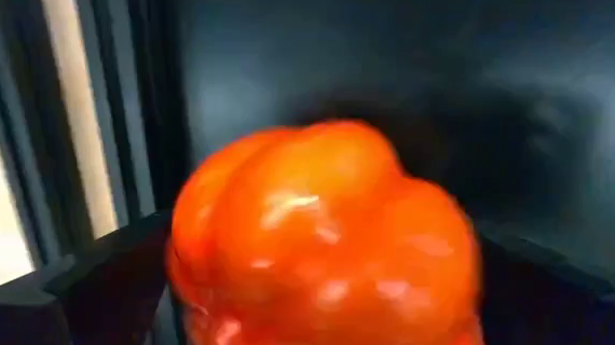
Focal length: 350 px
whats the distance gripper tips -> the orange pumpkin seen at (324, 250)
(in mm) No need to be exact. Tell me briefly.
My estimate: 43 mm.
